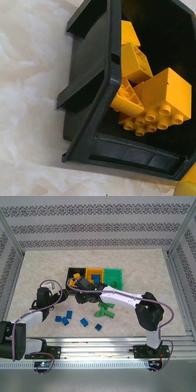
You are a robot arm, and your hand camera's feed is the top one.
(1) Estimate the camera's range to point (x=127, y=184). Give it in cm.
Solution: approximately 20.4 cm
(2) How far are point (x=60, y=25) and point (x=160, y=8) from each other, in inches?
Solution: approximately 4.2 in
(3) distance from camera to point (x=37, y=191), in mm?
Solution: approximately 152 mm
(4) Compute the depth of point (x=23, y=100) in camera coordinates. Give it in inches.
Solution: approximately 6.9 in
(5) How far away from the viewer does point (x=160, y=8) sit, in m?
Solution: approximately 0.241 m
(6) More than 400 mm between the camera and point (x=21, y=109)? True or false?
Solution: false
